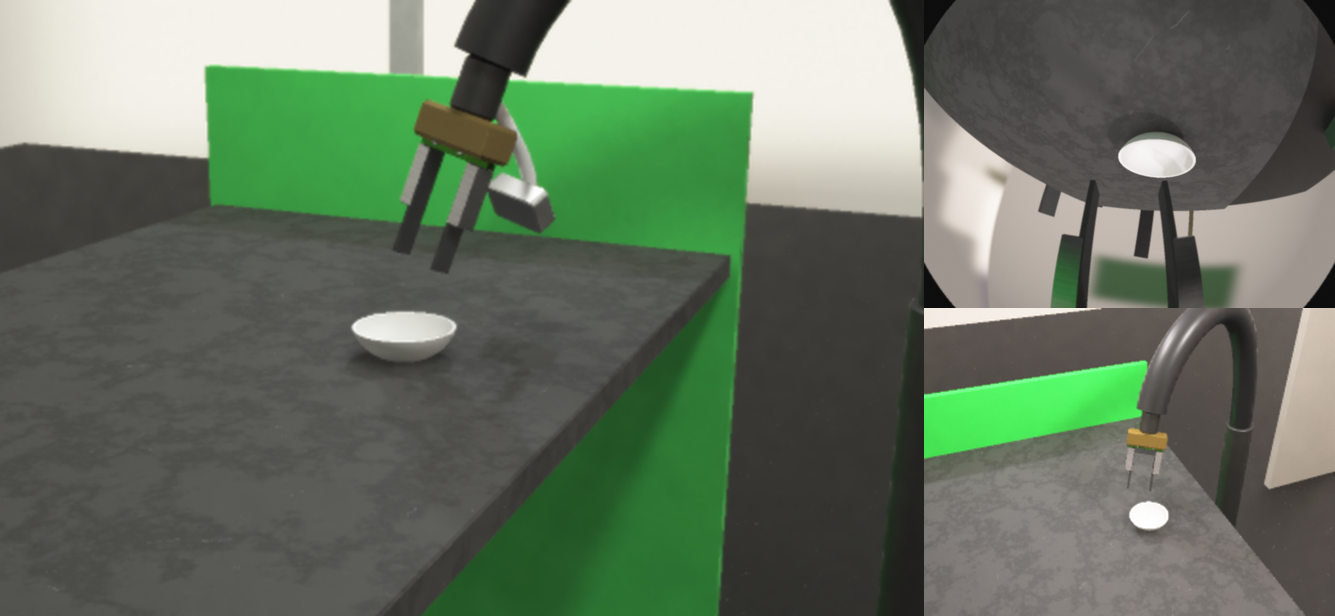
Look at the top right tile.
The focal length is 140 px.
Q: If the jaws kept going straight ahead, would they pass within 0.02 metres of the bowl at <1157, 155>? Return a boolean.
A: false
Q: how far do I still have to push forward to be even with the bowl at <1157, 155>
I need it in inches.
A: 3.3 inches
